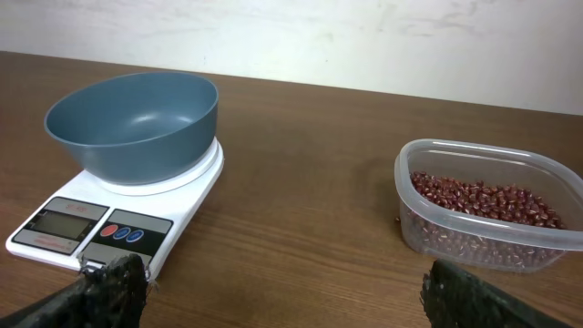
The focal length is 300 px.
What's the approach distance from the fingertips to the bowl at [137, 123]? -> Something like 0.297 metres.
Is the bowl at [137, 123] left or right of the gripper, and by how much? -> It's 0.200 metres left.
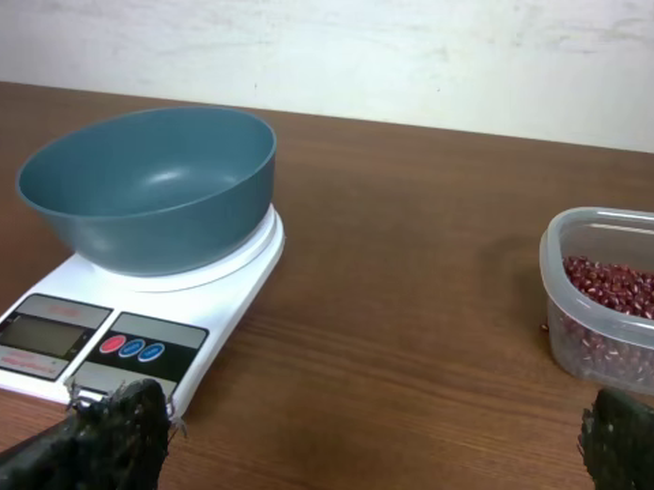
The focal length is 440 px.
What's the approach distance from the fingertips to the scale at [86, 339]? -> Something like 0.159 metres.
Is the tub at [631, 357] left or right of the gripper, and by how much? -> It's 0.141 metres right.
